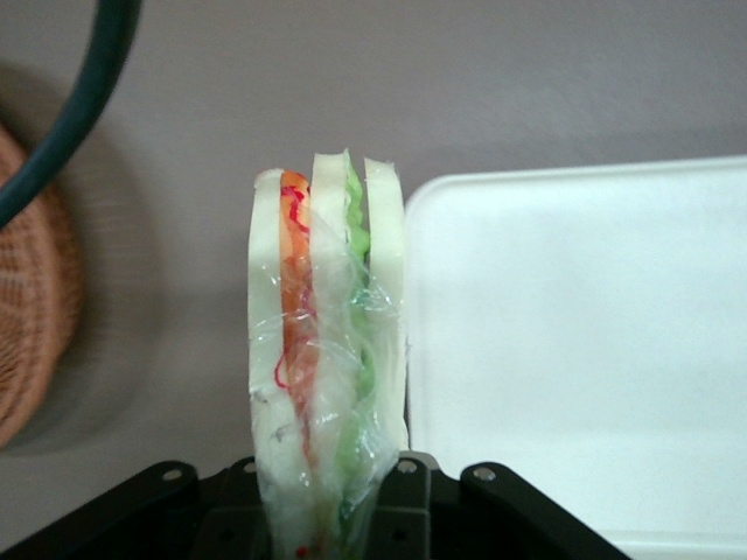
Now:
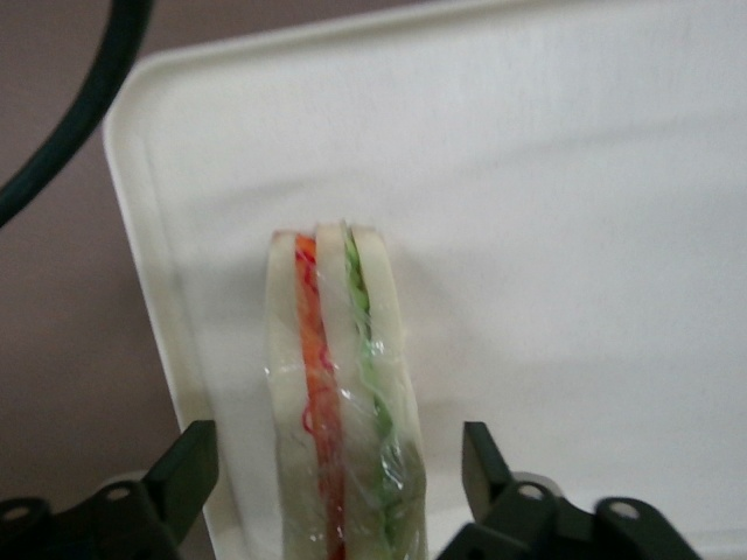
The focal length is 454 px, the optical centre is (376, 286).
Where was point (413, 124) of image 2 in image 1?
[604, 234]
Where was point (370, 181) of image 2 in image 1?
[569, 267]
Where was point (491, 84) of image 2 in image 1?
[660, 215]
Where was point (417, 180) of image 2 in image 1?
[601, 270]
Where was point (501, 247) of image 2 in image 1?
[652, 320]
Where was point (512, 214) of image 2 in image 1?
[663, 298]
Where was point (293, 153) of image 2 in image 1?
[521, 244]
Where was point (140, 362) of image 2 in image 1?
hidden
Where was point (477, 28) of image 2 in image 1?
[656, 180]
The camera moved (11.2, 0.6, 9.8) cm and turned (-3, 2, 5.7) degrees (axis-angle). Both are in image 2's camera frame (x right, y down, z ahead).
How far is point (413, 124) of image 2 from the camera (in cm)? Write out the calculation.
In image 1: (604, 234)
Lens distortion: small
With the camera's turn undone = (604, 234) rotated by (3, -2, -5.7) degrees = (579, 189)
Parallax in x = 579 - 413 = 166 px
Pixels from centre = 579 - 376 = 203 px
Depth = (focal length * move right - pixels from centre * move ahead) / parallax = (454 * 11.2 - 203 * 9.8) / 166 = (5084.8 - 1989.4) / 166 = 3095.4 / 166 = 18.6 cm
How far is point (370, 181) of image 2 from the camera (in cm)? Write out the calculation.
In image 1: (569, 267)
Lens distortion: small
With the camera's turn undone = (569, 267) rotated by (3, -2, -5.7) degrees = (547, 225)
Parallax in x = 547 - 370 = 177 px
Pixels from centre = 547 - 376 = 171 px
Depth = (focal length * move right - pixels from centre * move ahead) / parallax = (454 * 11.2 - 171 * 9.8) / 177 = (5084.8 - 1675.8) / 177 = 3409 / 177 = 19.3 cm
